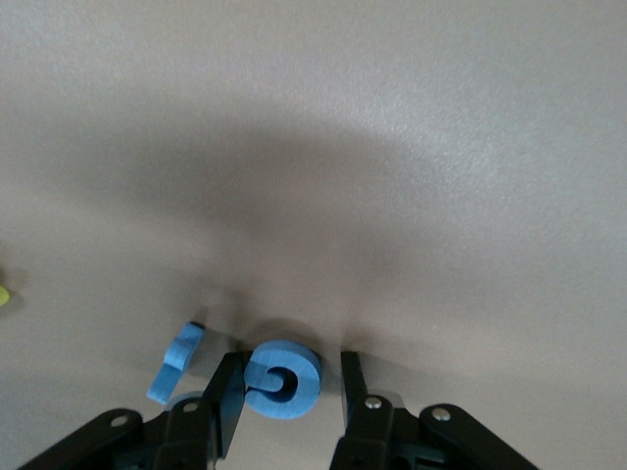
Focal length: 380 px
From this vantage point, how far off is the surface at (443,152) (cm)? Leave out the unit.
13.4
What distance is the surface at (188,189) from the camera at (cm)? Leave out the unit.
14.1
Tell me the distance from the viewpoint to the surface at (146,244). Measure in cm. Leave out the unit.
14.6
